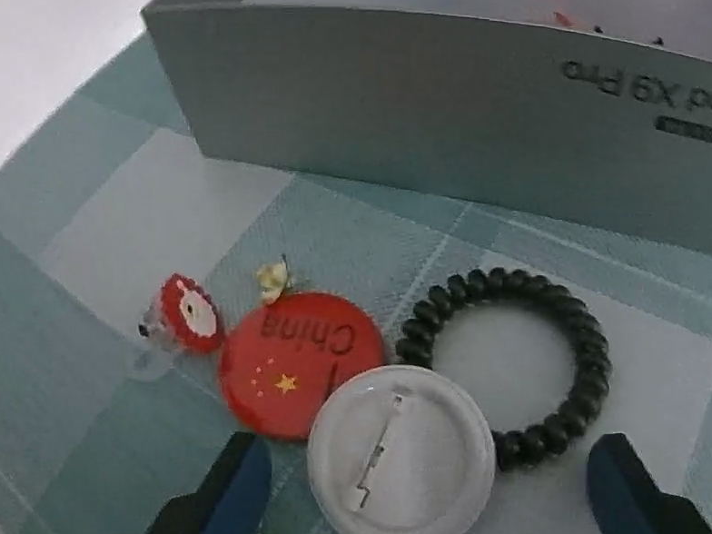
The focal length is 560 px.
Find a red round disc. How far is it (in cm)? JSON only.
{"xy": [298, 347], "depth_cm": 13.7}
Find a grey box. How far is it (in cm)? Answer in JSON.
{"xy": [369, 40], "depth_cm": 12.8}
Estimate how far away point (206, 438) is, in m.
0.130
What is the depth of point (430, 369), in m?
0.135
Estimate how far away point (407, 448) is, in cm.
12.2
